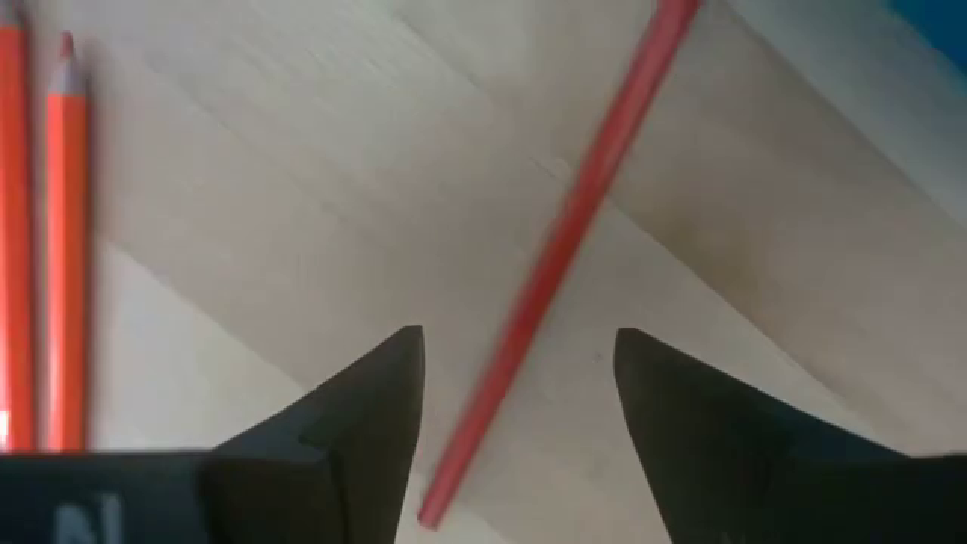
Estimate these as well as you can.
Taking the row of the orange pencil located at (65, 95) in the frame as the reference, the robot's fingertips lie below it.
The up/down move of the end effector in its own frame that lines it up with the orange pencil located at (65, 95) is 5.5 centimeters up.
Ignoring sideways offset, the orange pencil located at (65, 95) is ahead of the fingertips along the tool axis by 3.5 centimeters.
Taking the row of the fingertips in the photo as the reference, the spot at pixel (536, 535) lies below it.
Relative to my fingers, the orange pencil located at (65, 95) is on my left.
